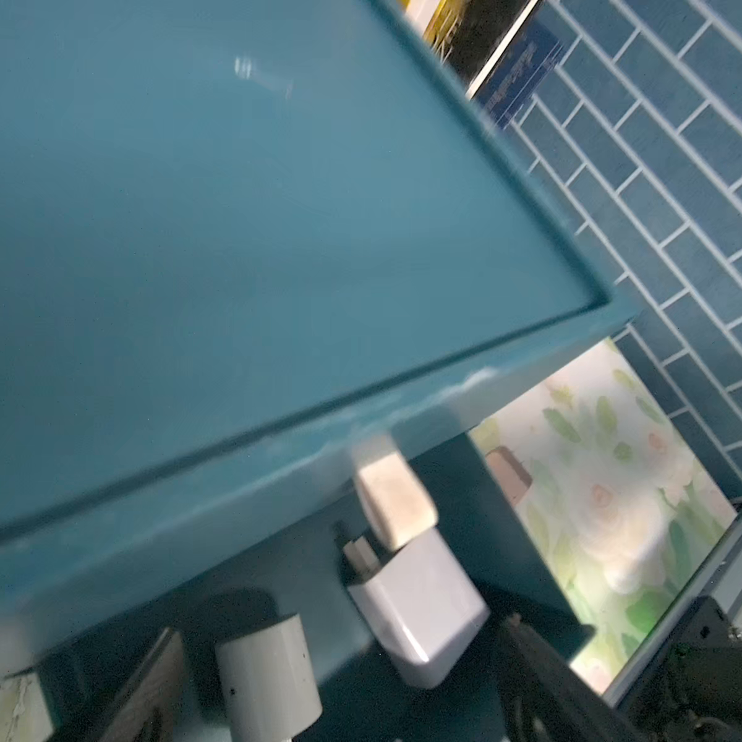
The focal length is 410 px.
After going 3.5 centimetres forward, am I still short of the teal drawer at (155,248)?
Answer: Nope
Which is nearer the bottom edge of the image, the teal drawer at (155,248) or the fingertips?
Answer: The fingertips
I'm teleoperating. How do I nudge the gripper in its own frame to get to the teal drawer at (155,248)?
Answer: 0.034 metres left / 0.076 metres up / 0.019 metres forward
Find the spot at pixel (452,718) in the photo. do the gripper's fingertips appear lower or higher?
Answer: Higher
